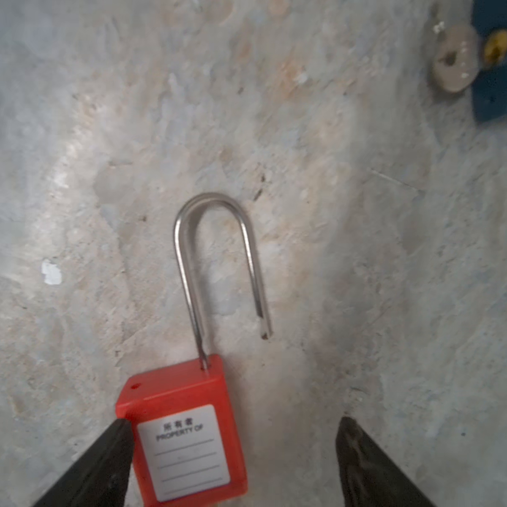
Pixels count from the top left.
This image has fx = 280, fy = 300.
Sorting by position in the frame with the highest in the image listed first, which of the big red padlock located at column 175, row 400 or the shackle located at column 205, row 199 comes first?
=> the shackle
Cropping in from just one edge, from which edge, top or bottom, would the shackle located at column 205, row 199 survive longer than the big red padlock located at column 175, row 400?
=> bottom
